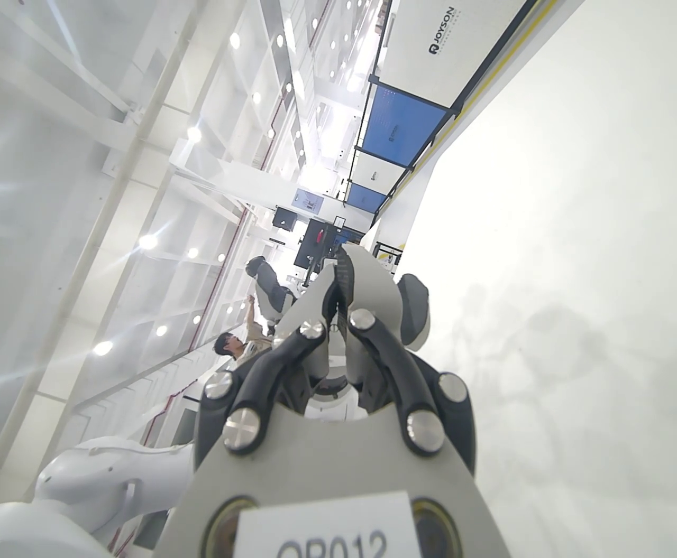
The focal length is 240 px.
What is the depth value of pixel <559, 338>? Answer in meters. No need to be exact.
0.18 m
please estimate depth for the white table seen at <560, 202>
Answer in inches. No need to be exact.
9 in
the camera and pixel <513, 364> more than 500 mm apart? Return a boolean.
False
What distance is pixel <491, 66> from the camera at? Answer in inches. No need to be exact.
75 in
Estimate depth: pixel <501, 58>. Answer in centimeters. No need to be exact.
181 cm
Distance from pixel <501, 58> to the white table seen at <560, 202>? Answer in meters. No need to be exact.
2.39 m
